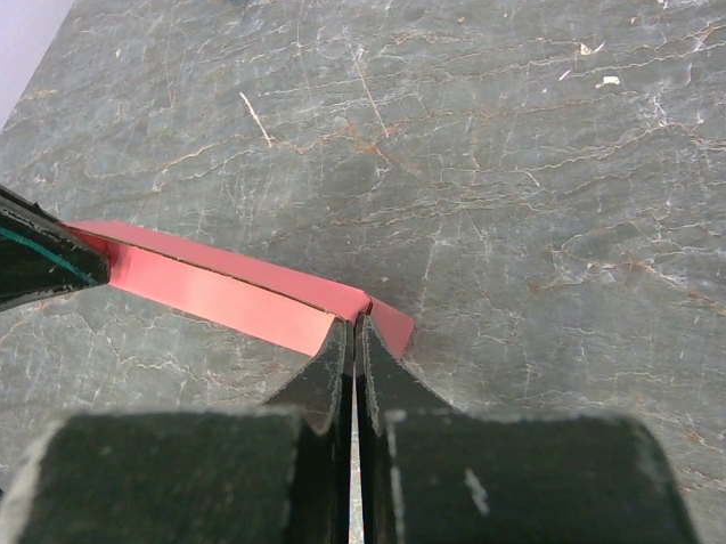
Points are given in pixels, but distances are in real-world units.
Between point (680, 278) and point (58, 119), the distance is 55 cm.
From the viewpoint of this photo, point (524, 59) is 25 cm away.
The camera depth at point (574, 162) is 22 cm.
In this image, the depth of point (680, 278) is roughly 19 cm.
